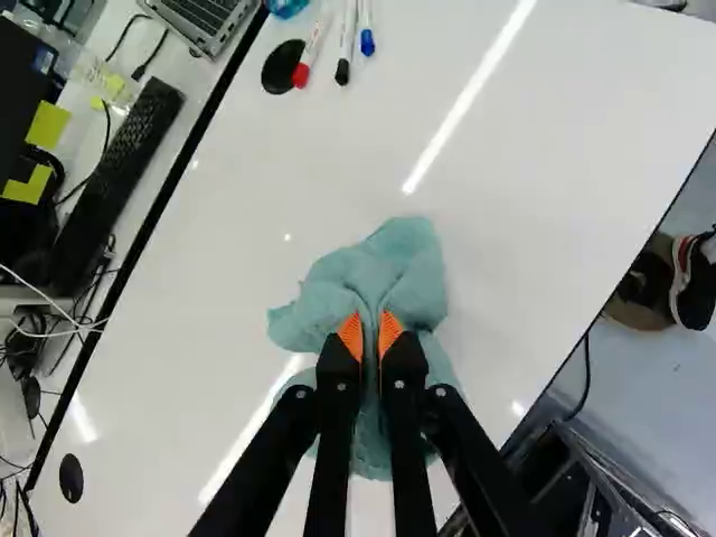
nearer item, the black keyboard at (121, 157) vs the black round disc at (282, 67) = The black round disc
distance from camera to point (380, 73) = 33.9 cm
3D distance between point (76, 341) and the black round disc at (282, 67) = 61.7 cm
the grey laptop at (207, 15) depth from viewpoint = 44.2 cm
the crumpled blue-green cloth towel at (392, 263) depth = 20.5 cm
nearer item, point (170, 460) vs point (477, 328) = Point (477, 328)
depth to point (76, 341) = 49.5 cm
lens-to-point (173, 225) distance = 44.3 cm
